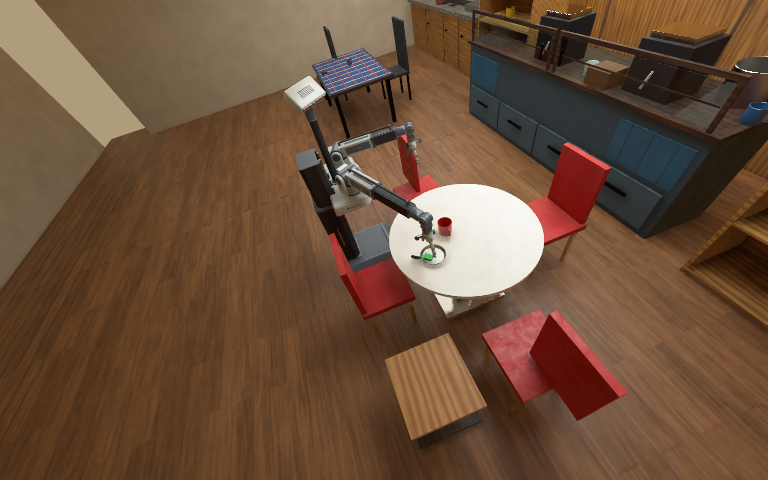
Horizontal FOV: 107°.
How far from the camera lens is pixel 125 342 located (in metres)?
2.87

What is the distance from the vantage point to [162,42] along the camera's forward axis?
5.69 meters

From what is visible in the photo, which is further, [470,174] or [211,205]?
[211,205]

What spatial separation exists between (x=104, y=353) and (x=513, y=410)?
3748mm

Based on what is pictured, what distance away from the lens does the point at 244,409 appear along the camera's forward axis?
2.22 meters

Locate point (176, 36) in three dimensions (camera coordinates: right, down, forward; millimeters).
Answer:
(-4152, -4072, 5695)

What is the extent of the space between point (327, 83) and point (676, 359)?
496.2cm

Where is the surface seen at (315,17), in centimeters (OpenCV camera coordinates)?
(-149.0, -483.9, 619.0)

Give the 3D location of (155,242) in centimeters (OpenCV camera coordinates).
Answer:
(-310.8, 3.4, 387.1)

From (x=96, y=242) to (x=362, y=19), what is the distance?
6689 mm

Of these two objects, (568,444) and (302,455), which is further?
(302,455)

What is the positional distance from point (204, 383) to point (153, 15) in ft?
22.50

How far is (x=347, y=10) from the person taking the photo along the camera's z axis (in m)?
6.29

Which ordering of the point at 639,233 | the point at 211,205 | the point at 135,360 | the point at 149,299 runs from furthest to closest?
the point at 211,205 > the point at 149,299 > the point at 135,360 > the point at 639,233

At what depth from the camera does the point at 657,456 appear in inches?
63.25

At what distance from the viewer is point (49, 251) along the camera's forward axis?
167.36 inches

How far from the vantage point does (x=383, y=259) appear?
8.639 ft

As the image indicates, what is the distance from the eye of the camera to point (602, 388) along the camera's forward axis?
3.632ft

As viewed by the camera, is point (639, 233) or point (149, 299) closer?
point (639, 233)

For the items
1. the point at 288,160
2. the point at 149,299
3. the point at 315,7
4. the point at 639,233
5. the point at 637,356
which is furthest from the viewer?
the point at 315,7

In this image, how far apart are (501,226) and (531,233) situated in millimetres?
191

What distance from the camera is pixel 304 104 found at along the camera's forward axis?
1.63 metres

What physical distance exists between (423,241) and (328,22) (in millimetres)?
6770
